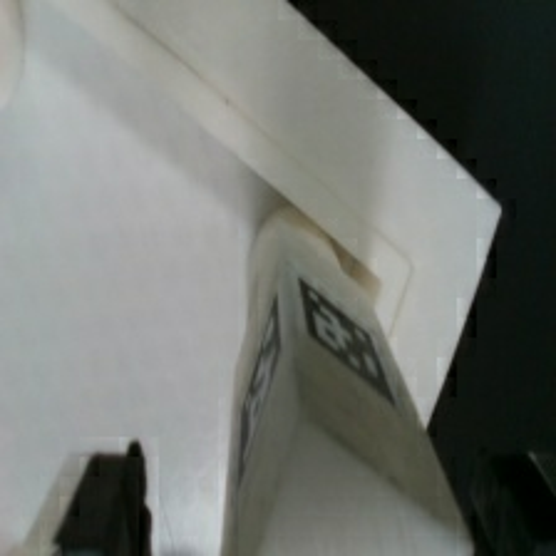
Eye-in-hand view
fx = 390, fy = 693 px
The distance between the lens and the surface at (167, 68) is 0.104 meters.
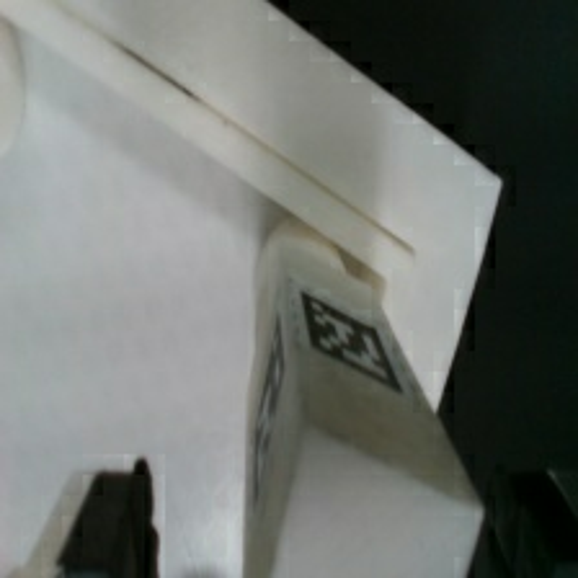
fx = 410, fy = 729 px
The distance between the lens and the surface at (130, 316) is 0.147 meters.
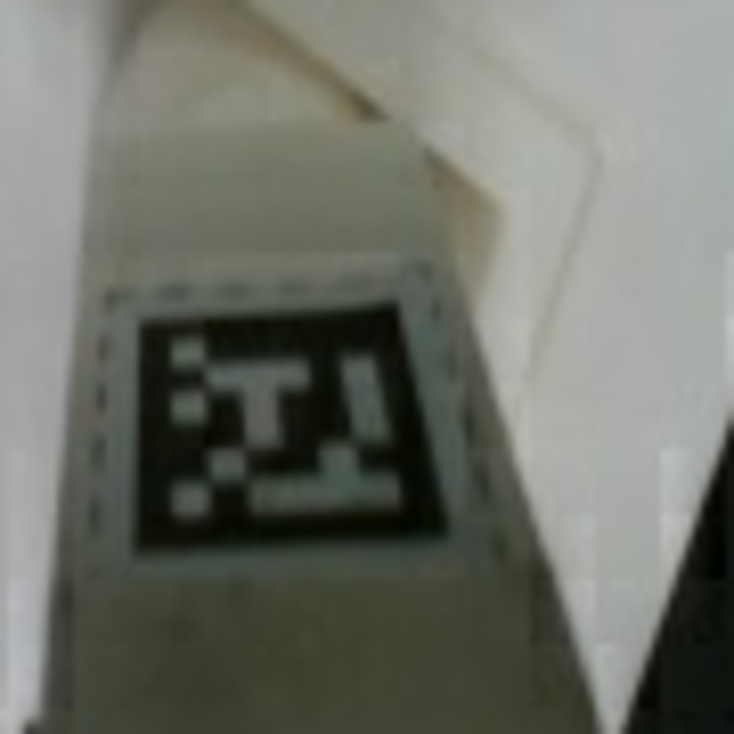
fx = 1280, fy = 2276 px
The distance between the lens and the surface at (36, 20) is 0.140 meters.
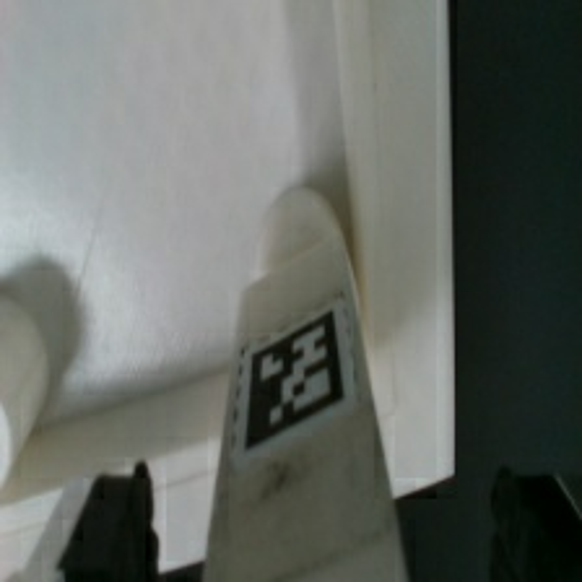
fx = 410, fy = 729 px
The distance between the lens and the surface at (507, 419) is 0.175 meters.
